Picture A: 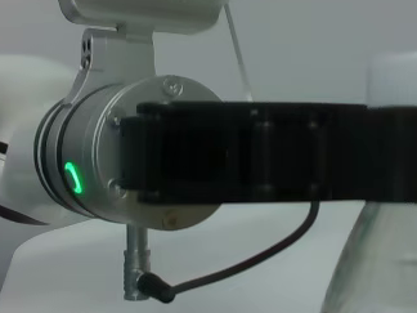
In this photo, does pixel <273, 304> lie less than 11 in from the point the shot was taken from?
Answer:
no
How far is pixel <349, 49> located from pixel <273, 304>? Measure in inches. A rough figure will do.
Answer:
approximately 12 in
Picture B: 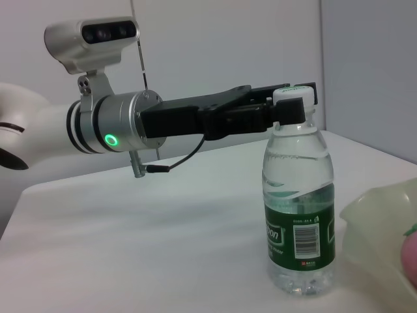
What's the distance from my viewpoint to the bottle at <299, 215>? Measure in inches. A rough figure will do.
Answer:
approximately 13 in
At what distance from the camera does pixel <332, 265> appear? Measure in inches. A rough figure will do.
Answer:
approximately 14 in
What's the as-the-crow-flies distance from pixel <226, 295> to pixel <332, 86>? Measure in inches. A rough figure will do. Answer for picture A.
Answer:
approximately 11 in
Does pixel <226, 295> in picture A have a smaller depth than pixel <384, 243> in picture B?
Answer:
no
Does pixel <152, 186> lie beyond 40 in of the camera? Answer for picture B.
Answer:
no
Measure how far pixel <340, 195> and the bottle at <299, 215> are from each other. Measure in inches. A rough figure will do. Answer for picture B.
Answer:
approximately 9 in
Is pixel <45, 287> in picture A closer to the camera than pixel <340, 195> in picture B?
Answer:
no
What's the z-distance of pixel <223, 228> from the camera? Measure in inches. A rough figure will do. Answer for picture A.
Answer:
approximately 25 in
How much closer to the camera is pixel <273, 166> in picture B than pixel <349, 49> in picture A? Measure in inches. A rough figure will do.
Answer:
16 in
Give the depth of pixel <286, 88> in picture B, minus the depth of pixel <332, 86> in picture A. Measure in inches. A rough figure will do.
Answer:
-17 in
